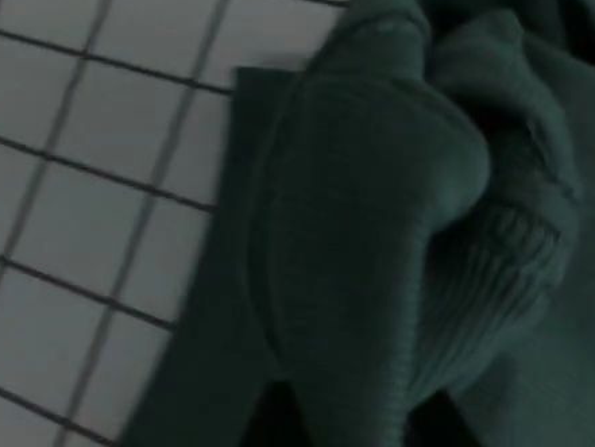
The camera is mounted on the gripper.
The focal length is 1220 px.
70 centimetres — is point 151,295 closer than that to the camera?
Answer:
Yes.
How far away does point 385,404 sit from the point where this was shot?
Answer:
10.4 centimetres or so.
Distance of point 293,38 from the lens?
Answer:
Roughly 40.1 centimetres.
What's the range from the camera to point 72,177?
Answer:
Roughly 42.4 centimetres.
distance camera point 120,443
Answer:
Approximately 38.0 centimetres.
If you measured straight from point 180,330 to point 120,443 with a ruler, what would you get?
Answer:
Straight line: 3.8 centimetres.
the depth at point 180,330?
Answer:
Roughly 38.3 centimetres.
